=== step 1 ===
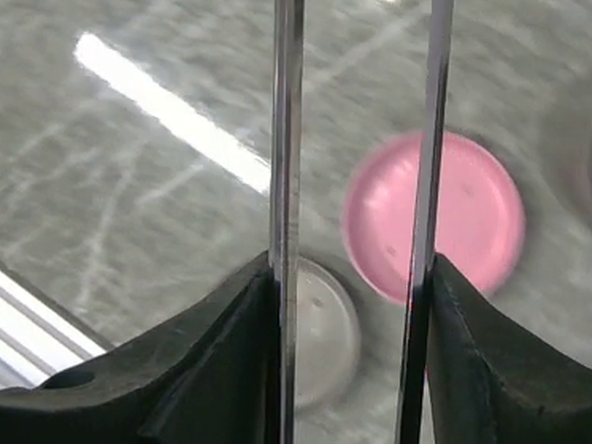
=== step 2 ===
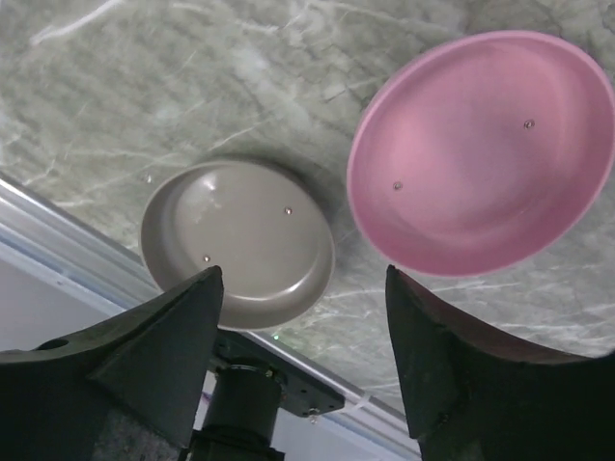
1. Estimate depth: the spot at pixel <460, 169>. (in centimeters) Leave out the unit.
18.6
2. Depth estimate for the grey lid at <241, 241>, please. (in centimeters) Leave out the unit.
24.8
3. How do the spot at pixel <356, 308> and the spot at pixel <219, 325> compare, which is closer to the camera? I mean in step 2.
spot at pixel <219, 325>
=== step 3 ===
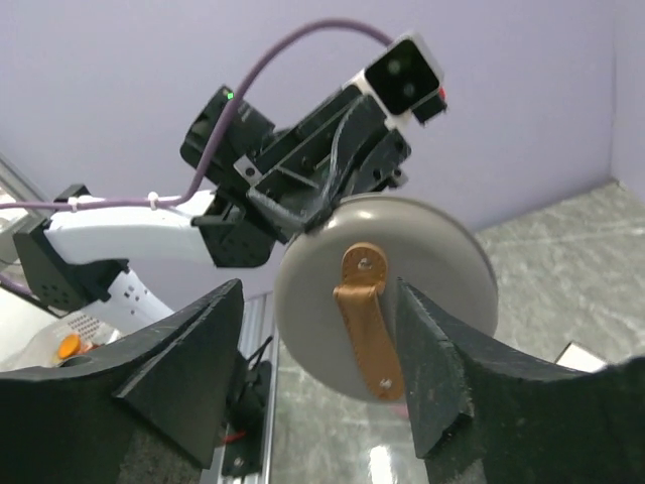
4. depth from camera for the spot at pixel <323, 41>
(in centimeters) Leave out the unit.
61.5
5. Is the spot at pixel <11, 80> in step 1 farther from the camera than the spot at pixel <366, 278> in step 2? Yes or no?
yes
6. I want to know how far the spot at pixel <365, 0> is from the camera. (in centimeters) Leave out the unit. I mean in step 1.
40.0
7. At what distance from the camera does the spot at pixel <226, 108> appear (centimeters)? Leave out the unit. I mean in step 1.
43.8
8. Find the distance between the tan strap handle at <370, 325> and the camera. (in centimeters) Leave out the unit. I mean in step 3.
17.3
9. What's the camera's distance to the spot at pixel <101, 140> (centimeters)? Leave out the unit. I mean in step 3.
68.2
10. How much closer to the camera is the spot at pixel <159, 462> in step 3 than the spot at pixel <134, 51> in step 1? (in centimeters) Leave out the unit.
36.9
